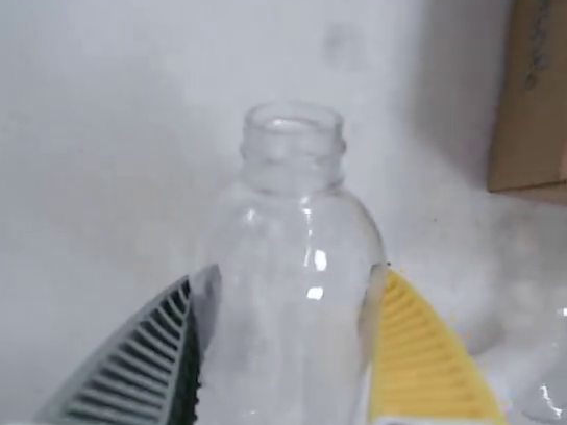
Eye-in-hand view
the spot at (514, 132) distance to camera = 0.156 metres
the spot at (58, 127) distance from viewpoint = 0.176 metres
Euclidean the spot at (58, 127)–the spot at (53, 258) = 0.050 metres
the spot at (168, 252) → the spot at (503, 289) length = 0.123 metres
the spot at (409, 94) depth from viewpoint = 0.172 metres
